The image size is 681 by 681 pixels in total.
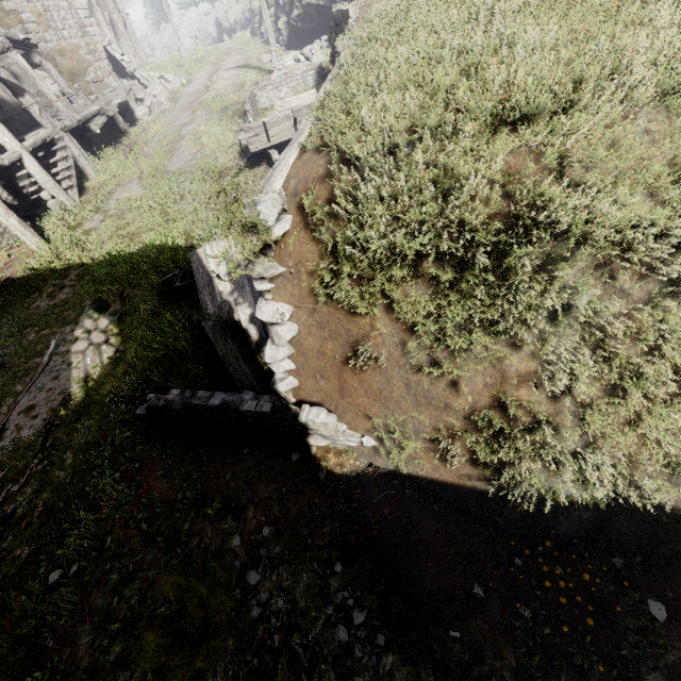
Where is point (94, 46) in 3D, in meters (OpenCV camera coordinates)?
(-16.09, -19.21, 22.23)

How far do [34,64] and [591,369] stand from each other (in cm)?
2435

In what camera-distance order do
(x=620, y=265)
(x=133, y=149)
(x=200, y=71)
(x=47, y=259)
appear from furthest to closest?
(x=200, y=71), (x=133, y=149), (x=47, y=259), (x=620, y=265)

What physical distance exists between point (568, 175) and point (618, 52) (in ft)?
2.85

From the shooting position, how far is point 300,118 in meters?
9.92

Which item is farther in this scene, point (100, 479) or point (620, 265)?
point (100, 479)

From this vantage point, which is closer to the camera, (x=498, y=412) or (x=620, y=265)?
(x=620, y=265)

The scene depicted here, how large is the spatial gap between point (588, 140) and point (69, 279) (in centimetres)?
1088

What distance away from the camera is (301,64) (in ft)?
49.2

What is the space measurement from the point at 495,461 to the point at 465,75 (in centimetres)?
359

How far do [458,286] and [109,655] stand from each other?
210 inches

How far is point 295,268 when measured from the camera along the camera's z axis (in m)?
3.36

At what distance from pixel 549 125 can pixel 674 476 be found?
10.2ft

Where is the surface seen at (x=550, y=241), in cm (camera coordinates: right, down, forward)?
(160, -76, 260)

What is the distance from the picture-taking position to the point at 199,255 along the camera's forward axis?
6.98m

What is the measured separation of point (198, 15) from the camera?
5509 centimetres

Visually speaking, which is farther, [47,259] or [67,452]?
[47,259]

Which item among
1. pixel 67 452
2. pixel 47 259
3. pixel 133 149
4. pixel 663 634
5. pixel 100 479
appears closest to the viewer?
pixel 663 634

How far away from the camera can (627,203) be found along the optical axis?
8.11 ft

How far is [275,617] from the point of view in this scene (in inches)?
143

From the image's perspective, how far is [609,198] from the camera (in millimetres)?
2309

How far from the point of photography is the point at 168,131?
14.7 metres

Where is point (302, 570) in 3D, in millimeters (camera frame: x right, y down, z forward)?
(-427, 2605, 3850)
